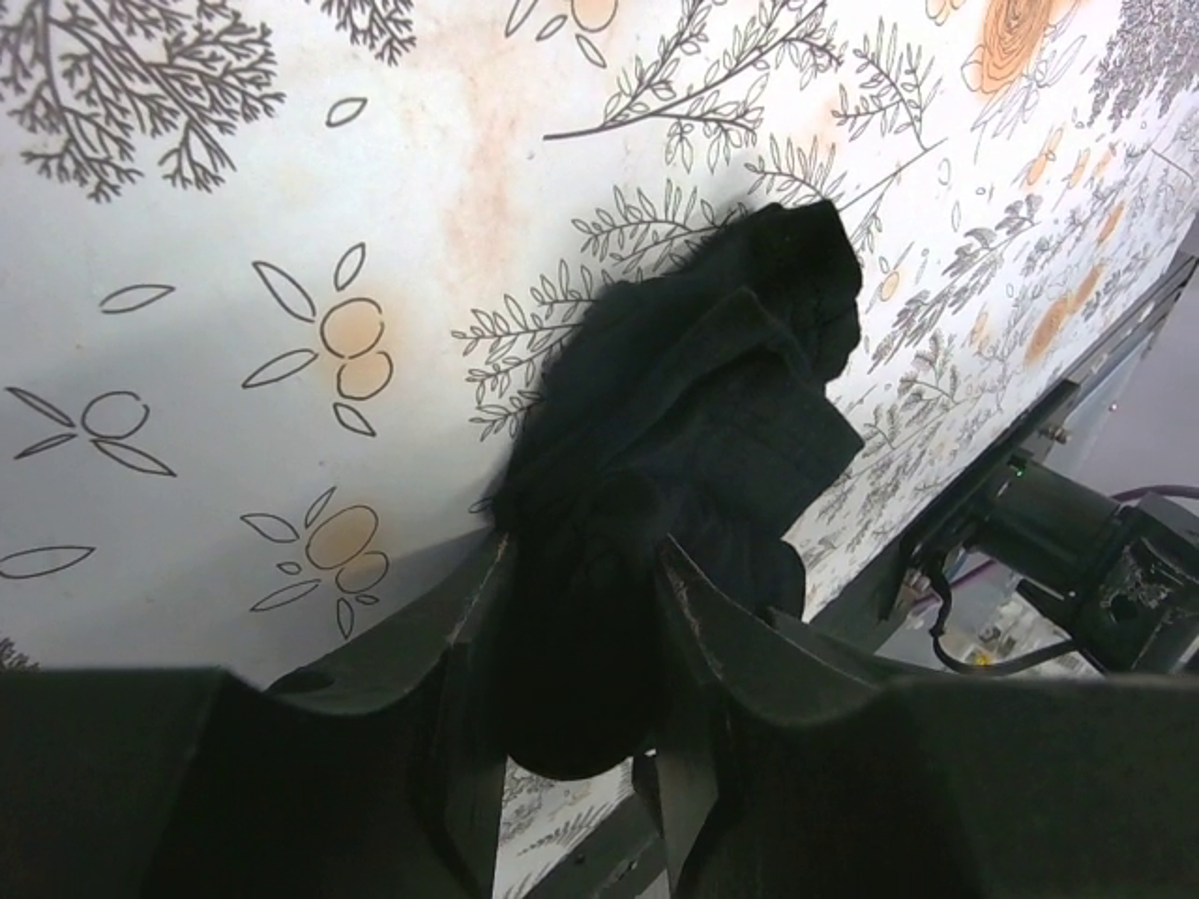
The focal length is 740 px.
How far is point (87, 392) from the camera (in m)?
0.084
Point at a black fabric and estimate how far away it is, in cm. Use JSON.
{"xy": [684, 422], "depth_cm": 14.0}
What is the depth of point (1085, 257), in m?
0.349
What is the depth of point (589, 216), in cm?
12.3
